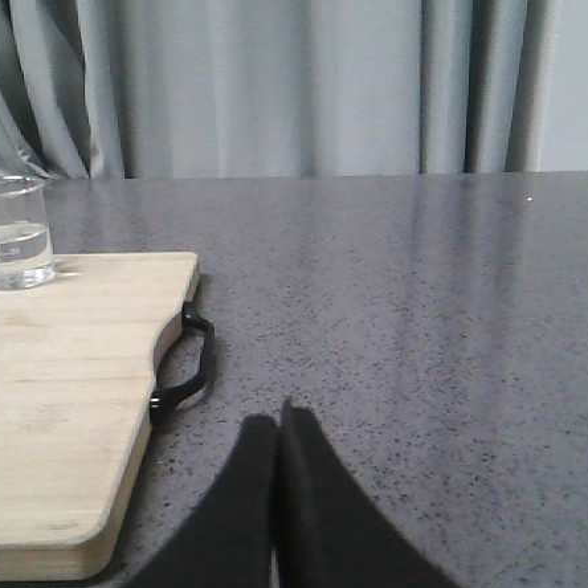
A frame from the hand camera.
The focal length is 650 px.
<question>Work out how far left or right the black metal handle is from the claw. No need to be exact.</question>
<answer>0.05 m to the left</answer>
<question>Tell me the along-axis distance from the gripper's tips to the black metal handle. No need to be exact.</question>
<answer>about 0.16 m</answer>
